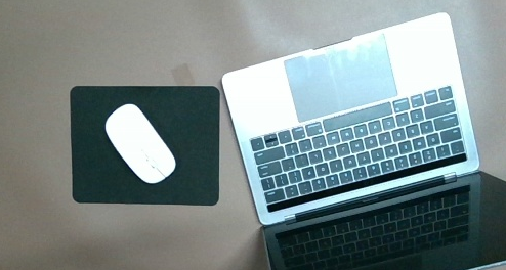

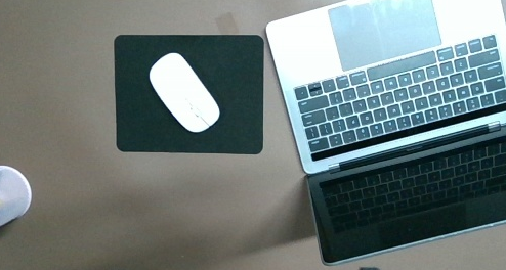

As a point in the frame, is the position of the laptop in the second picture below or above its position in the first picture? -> Above.
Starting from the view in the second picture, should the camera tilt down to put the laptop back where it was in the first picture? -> No.
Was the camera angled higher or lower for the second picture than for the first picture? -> Lower.
